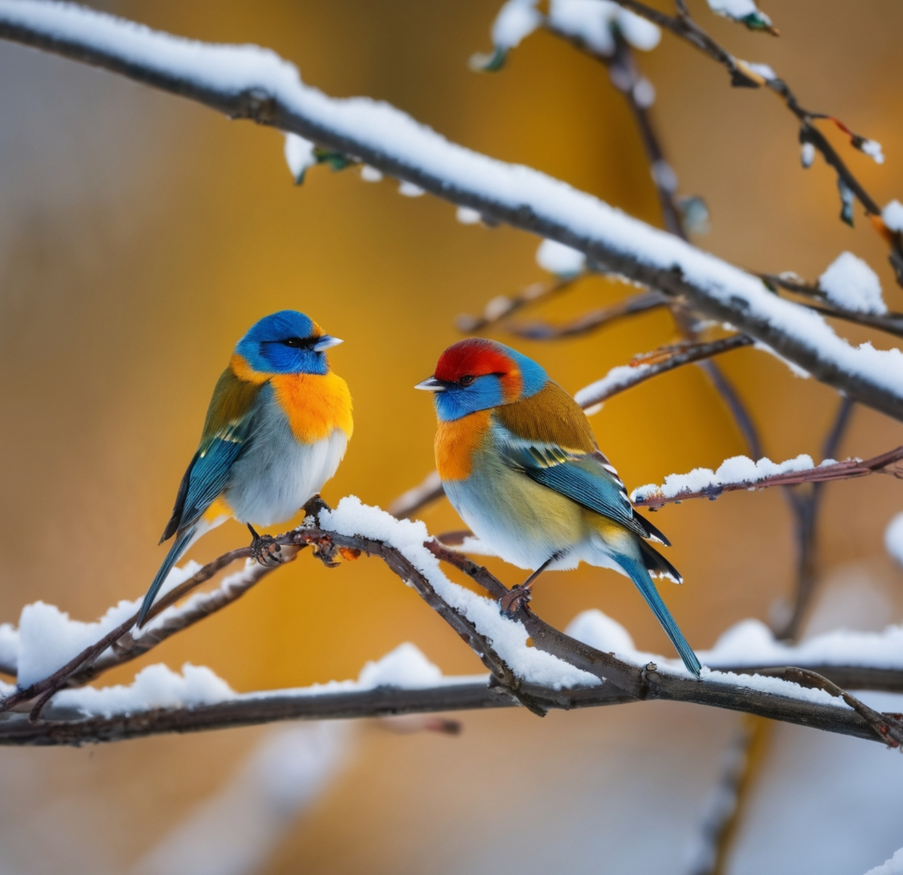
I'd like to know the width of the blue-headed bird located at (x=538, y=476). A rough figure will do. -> In reality, the blue-headed bird located at (x=538, y=476) is 2 inches wide.
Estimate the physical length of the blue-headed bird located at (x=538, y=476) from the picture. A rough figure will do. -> The actual length of the blue-headed bird located at (x=538, y=476) is close to 5 inches.
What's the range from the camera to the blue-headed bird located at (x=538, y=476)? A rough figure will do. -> The estimated depth of the blue-headed bird located at (x=538, y=476) from the camera is 16 inches.
